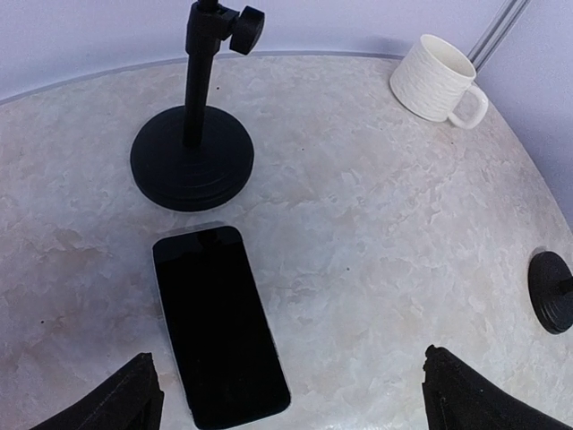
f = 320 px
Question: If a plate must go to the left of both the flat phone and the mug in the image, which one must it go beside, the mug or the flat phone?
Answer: the flat phone

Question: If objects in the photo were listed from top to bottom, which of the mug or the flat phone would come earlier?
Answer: the mug

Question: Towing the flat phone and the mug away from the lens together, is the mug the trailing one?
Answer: no

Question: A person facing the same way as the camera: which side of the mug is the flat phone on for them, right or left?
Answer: left

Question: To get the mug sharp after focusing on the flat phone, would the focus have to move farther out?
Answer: yes

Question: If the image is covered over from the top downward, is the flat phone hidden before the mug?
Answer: no

